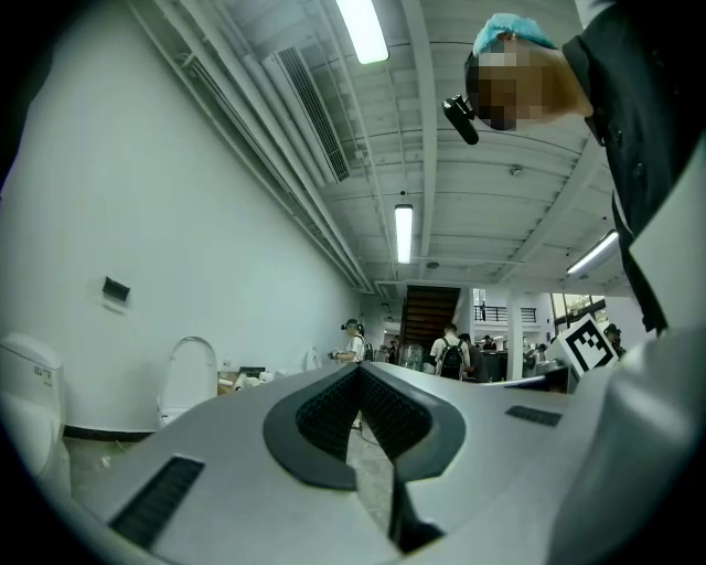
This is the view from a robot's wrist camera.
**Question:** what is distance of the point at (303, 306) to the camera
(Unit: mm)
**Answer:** 2281 mm

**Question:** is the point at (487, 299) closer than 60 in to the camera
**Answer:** no

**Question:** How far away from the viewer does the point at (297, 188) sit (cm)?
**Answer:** 151.5 cm

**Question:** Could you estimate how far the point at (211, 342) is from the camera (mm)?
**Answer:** 1081 mm

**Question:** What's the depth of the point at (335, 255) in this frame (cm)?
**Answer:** 280.8 cm

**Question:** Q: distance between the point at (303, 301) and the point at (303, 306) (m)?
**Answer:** 0.064 m

